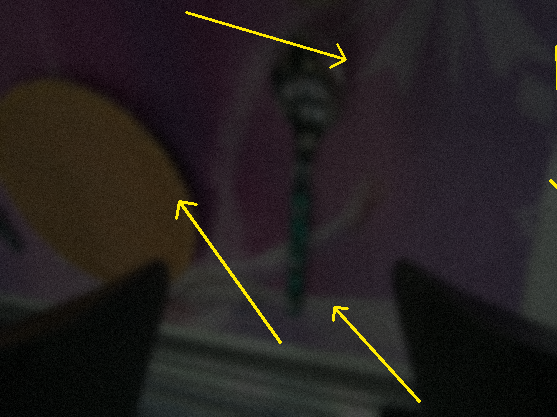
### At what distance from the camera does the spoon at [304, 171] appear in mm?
Roughly 236 millimetres

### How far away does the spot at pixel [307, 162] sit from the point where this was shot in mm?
Roughly 233 millimetres

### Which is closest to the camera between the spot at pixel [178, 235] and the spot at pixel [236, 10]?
The spot at pixel [236, 10]

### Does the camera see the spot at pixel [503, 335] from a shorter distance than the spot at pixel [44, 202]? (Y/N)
Y

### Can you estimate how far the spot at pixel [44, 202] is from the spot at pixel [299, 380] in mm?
Roughly 280 millimetres

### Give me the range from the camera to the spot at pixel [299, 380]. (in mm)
Roughly 362 millimetres

